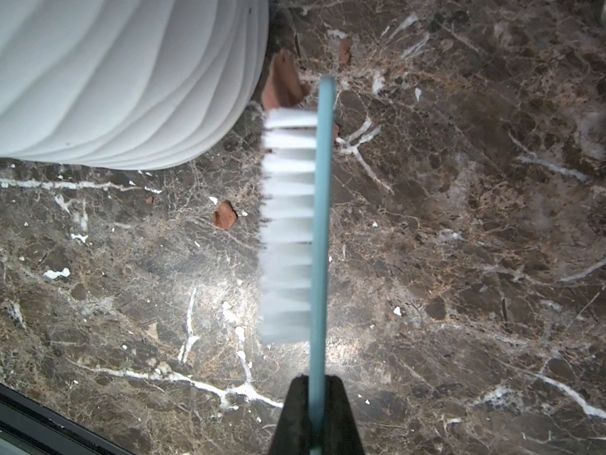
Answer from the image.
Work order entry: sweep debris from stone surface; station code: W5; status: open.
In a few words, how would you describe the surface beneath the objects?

Brown marble-patterned surface with white veins

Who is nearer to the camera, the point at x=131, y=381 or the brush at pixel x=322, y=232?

brush at pixel x=322, y=232

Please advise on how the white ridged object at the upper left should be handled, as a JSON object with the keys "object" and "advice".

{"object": "white ridged object", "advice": "Avoid knocking it, and move it slowly with a steady grip in case it is fragile."}

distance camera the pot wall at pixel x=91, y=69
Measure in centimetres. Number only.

10.8

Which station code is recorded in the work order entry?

The recorded station code is W5.

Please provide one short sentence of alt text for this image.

A gripper holds a brush with white bristles above a brown, veined surface scattered with small fragments.

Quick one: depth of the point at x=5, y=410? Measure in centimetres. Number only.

30.9

